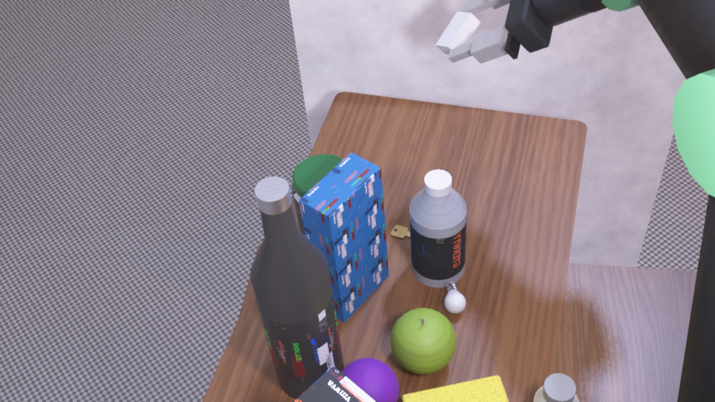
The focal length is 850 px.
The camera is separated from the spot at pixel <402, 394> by 0.928 meters.
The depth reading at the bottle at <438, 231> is 0.944 meters.
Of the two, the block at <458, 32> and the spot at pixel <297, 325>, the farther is the block at <458, 32>.
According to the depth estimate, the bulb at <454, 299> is 0.978 meters from the camera.
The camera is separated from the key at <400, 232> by 1.080 meters.
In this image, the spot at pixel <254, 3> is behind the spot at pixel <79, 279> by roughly 0.753 meters.
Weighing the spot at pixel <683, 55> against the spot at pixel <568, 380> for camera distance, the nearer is the spot at pixel <683, 55>.
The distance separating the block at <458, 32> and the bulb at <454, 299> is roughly 0.309 meters.
